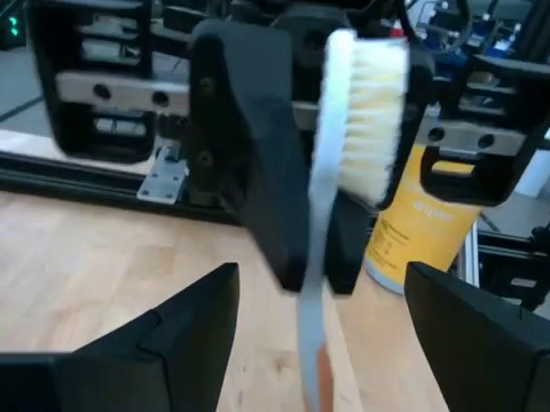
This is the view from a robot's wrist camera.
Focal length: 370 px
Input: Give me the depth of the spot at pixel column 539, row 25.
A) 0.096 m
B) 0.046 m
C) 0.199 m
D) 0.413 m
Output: D)
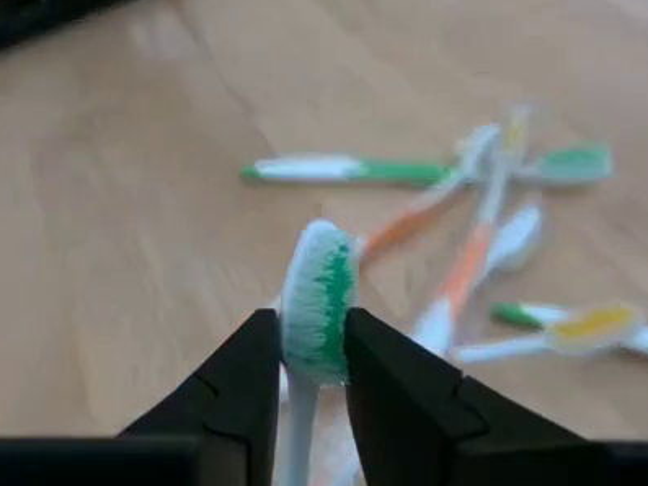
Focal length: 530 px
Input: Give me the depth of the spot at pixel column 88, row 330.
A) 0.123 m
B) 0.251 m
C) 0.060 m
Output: B)
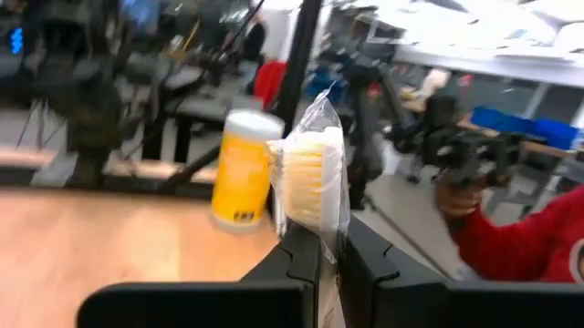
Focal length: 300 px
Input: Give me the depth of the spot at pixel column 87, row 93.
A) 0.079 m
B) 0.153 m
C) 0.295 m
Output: C)
